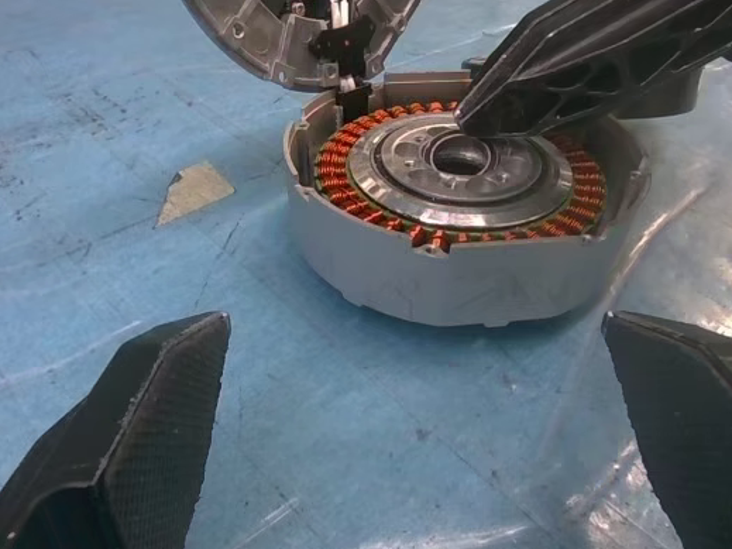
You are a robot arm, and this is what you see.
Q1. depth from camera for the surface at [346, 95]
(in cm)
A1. ~16.8 cm

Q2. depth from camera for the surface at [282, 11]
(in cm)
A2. ~15.6 cm

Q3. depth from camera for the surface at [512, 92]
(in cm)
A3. ~13.8 cm

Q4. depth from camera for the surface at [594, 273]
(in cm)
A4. ~12.7 cm

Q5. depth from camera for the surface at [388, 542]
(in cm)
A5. ~10.1 cm

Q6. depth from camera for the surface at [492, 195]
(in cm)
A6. ~13.6 cm

